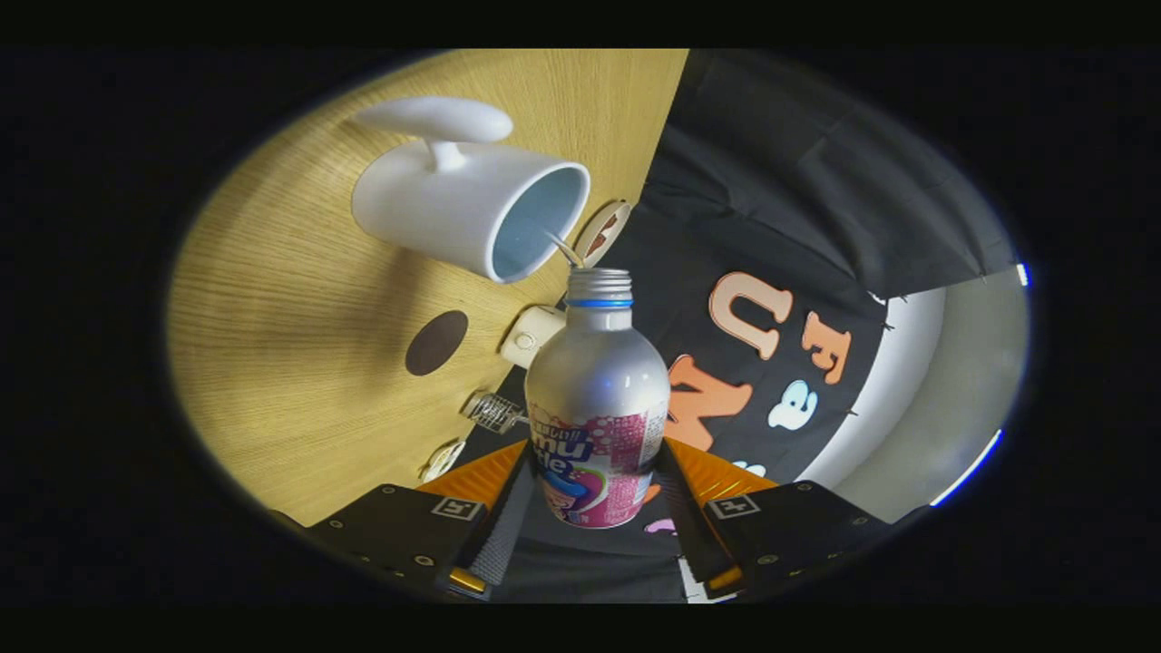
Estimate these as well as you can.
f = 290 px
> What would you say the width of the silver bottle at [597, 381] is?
~60 mm
